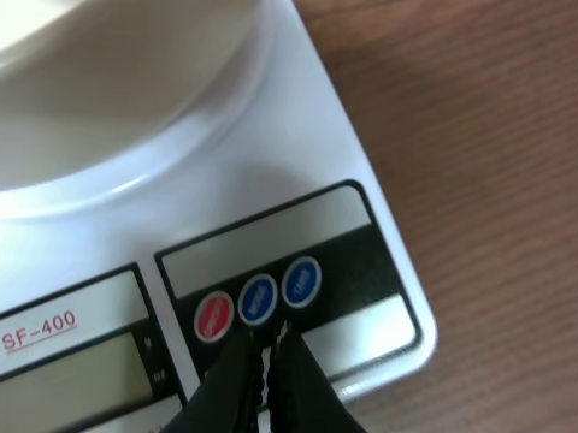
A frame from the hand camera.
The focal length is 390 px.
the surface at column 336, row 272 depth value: 4.7 inches
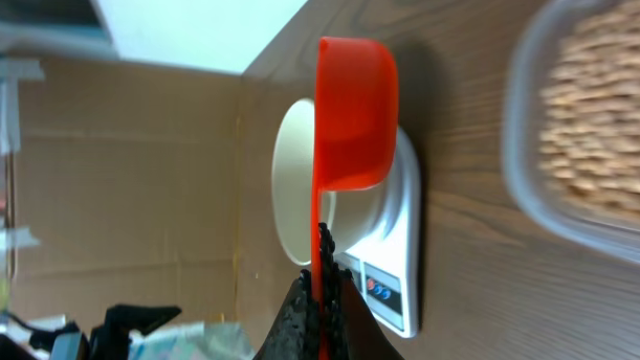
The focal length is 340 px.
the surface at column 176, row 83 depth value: 40.1 inches
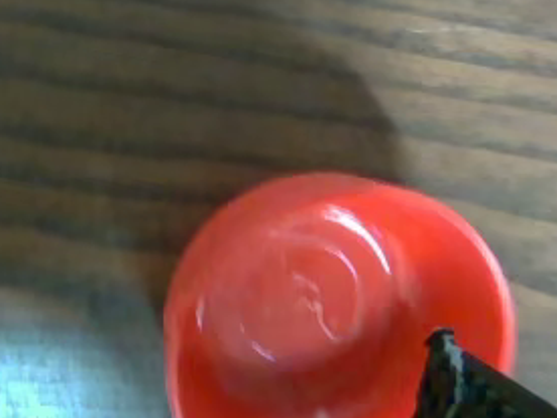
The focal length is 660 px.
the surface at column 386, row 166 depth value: 6.2 inches
